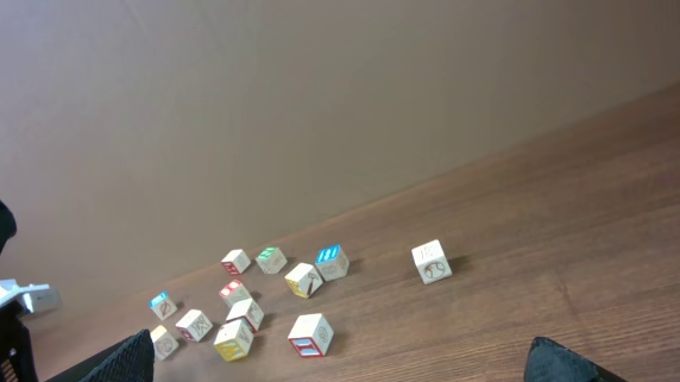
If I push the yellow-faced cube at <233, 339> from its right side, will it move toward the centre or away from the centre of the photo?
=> away from the centre
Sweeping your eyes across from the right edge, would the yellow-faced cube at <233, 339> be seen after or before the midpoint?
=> after
